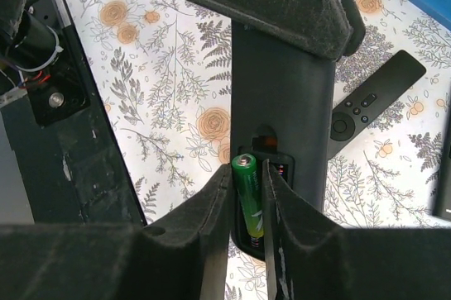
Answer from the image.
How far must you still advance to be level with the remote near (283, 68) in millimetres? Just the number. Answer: 23
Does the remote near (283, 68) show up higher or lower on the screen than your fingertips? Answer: higher
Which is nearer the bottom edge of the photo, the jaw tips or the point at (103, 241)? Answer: the point at (103, 241)
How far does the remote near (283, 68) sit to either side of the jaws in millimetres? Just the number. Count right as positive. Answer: 15
